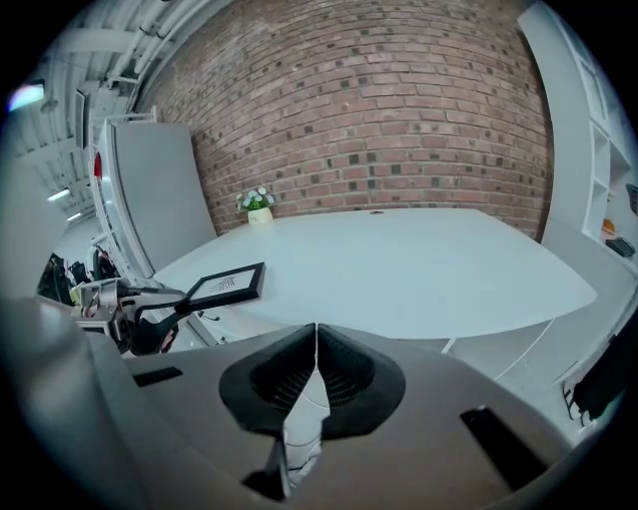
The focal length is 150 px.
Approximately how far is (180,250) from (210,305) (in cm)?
84.3

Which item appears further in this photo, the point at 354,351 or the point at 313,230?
the point at 313,230

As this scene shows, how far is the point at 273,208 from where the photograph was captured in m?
0.834

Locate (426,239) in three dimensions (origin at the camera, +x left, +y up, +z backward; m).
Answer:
(-0.266, 0.037, -0.330)

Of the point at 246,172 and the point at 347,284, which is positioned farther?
the point at 246,172

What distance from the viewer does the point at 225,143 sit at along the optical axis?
2.314 ft

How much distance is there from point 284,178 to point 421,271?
0.746 m

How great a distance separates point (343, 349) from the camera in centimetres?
8.0

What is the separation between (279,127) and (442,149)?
29.86 inches

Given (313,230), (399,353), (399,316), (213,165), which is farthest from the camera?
(213,165)

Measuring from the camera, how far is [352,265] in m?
0.292

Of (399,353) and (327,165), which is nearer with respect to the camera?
(399,353)

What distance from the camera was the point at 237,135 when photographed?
667 mm

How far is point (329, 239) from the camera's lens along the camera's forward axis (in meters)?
0.423

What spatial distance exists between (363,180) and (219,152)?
890mm

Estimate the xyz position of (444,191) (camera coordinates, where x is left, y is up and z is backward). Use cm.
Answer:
(-56.7, 28.4, -53.9)

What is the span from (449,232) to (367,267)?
29.2 centimetres

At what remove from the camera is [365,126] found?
51.7cm

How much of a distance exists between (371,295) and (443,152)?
72.1 centimetres

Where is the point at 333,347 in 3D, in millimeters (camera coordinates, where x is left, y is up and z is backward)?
(-9, -59, -89)

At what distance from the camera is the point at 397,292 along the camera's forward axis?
0.681 ft

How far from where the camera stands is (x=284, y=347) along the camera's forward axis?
0.075 metres

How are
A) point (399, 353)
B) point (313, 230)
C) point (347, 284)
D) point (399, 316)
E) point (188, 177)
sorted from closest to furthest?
point (399, 353) → point (399, 316) → point (347, 284) → point (313, 230) → point (188, 177)
